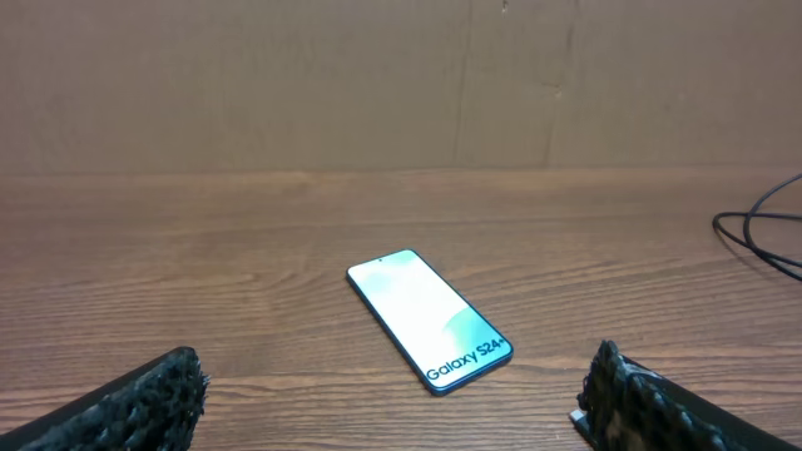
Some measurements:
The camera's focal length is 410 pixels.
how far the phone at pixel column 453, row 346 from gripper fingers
roughly 22.5 centimetres

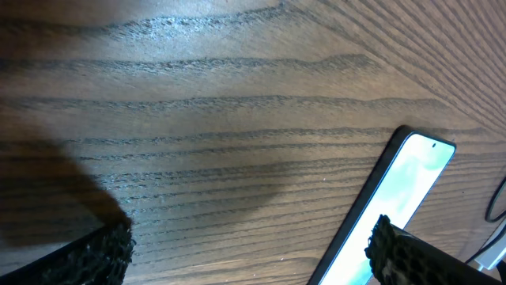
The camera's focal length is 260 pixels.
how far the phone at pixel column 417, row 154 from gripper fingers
roughly 12.9 centimetres

